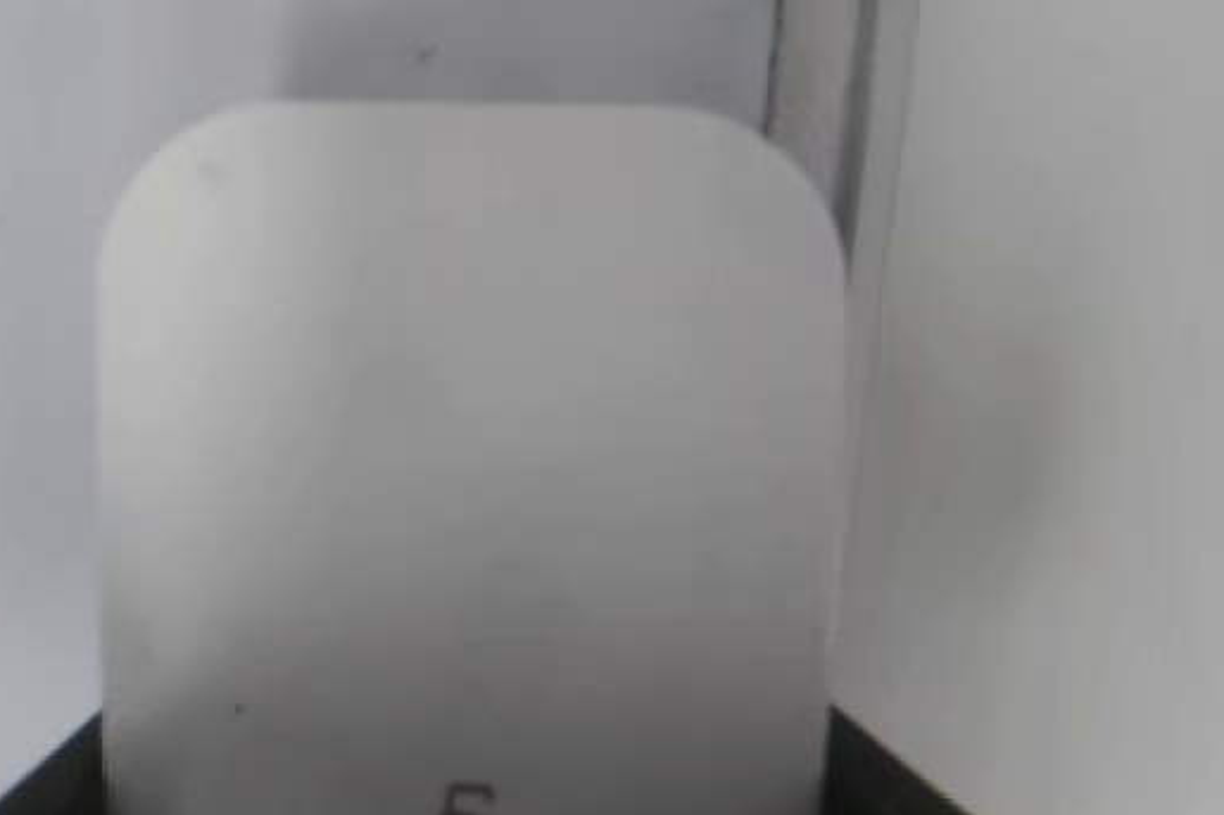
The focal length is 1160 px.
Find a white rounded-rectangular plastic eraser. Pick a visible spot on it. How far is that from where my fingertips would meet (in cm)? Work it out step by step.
Where the fingertips would meet: pixel (457, 771), depth ≈ 12.1 cm
White rounded-rectangular plastic eraser: pixel (471, 409), depth ≈ 9.0 cm
Ahead = object depth - fingertip depth = 9.0 - 12.1 = -3.1 cm
Right of the fingertips ≈ 0.1 cm
Down from the fingertips ≈ -3.5 cm
Straight-line distance = sqrt(ahead^2 + right^2 + down^2) = sqrt((-3.1)^2 + 0.1^2 + (-3.5)^2) = 4.7 cm
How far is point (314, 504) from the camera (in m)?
0.091
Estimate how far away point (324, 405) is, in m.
0.091
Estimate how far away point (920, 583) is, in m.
0.180
